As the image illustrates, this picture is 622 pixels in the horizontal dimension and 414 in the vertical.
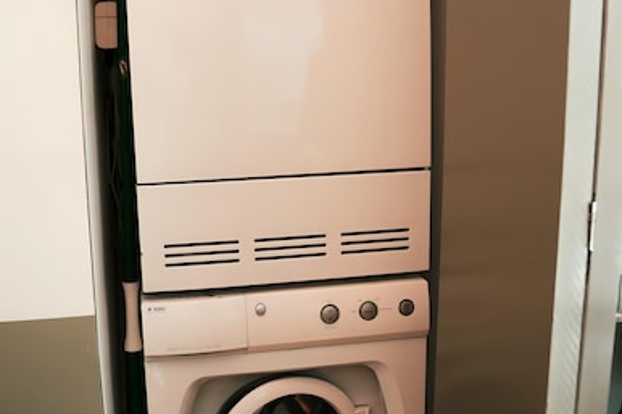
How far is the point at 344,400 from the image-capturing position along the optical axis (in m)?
1.62

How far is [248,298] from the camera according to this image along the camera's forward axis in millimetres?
1484

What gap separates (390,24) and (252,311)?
72 centimetres

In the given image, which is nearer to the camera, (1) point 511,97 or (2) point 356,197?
(1) point 511,97

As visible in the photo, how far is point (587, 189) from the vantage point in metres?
1.09

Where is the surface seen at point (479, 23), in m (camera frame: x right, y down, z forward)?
(0.34, -0.37, 1.32)

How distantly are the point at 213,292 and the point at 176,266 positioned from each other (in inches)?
4.5

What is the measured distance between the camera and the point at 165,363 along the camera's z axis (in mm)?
1472

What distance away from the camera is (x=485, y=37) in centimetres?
130

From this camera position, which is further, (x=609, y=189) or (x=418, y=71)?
(x=418, y=71)

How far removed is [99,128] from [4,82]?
0.36m

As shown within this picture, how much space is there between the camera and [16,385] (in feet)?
4.05

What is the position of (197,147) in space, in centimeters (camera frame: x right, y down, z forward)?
(-25, -13, 141)

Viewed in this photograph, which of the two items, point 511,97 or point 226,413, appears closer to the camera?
point 511,97

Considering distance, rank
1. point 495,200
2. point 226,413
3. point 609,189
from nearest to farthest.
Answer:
point 609,189 < point 495,200 < point 226,413

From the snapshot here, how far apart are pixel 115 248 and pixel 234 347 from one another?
459mm

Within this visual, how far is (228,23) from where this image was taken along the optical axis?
4.55 ft

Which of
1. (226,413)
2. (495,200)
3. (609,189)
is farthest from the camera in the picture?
(226,413)

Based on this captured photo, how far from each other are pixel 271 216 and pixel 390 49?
18.3 inches

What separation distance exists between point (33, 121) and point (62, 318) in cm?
38

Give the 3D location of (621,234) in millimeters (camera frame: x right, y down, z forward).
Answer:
(511, 45, 1120)

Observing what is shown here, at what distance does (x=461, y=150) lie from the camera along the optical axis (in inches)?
56.4

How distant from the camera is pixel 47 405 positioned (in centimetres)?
126
